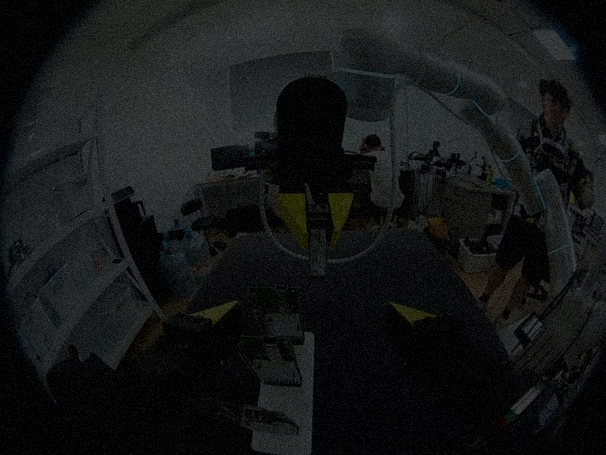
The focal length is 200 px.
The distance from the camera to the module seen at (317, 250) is 14.8 cm.
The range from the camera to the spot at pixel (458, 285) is 38.6 cm.
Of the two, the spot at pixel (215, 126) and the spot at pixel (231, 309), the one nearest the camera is the spot at pixel (231, 309).
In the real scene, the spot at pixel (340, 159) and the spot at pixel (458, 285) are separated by 43.9 cm, point to point.
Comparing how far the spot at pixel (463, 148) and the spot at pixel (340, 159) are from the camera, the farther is the spot at pixel (463, 148).
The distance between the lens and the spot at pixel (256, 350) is 17.3 cm.
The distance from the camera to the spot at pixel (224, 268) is 53.2 cm.
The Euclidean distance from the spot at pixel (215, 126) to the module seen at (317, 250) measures 337.4 cm.
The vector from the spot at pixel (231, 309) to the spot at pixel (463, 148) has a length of 349.2 cm.
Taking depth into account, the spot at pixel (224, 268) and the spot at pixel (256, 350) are 41.0 cm apart.
